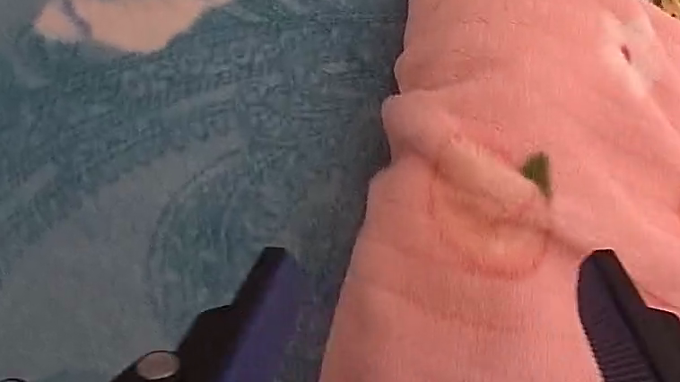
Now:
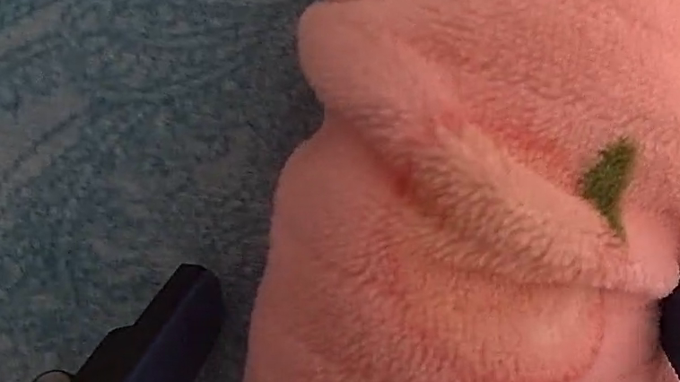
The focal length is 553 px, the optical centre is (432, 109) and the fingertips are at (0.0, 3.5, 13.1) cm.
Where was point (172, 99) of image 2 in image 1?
[299, 147]
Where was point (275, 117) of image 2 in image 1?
[357, 164]
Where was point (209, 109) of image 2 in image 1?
[319, 155]
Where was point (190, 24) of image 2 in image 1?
[311, 105]
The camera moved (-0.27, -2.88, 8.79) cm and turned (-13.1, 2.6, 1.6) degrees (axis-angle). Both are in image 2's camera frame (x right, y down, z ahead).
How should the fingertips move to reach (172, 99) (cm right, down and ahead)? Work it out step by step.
Match in image 1: (299, 147)
Lens distortion: too large to triangulate
Depth ≈ 11.2 cm
Right of the camera ≈ -5.7 cm
Down from the camera ≈ -0.2 cm
From the fingertips = (right, down, depth) − fingertips = (-5.7, -0.2, 11.2) − (0.0, 3.5, 13.1) = (-5.7, -3.7, -1.9) cm
Between the fingers? no
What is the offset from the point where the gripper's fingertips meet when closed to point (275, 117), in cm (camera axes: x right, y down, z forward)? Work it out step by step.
Match in image 1: (357, 164)
Lens distortion: small
Without the rotation = (357, 164) rotated by (13.1, -2.6, -1.6) degrees = (331, 39)
Parallax in y = 39 − 117 = -78 px
Pixels from centre = 39 − 109 = -70 px
Depth = (focal length × move down − pixels from centre × move ahead) / parallax = (553 × (-2.88) − (-70) × 8.79) / (-78) = (-1592.64 − (-615.3)) / (-78) = -977.34 / (-78) = 12.5 cm
Right of the camera = (x − centre x) × depth / focal length = (275 − 432) × 12.5 / 553 = -3.5 cm
Down from the camera = (y − centre y) × depth / focal length = (117 − 109) × 12.5 / 553 = 0.2 cm
From the fingertips = (right, down, depth) − fingertips = (-3.5, 0.2, 12.5) − (0.0, 3.5, 13.1) = (-3.5, -3.3, -0.6) cm
Between the fingers? no
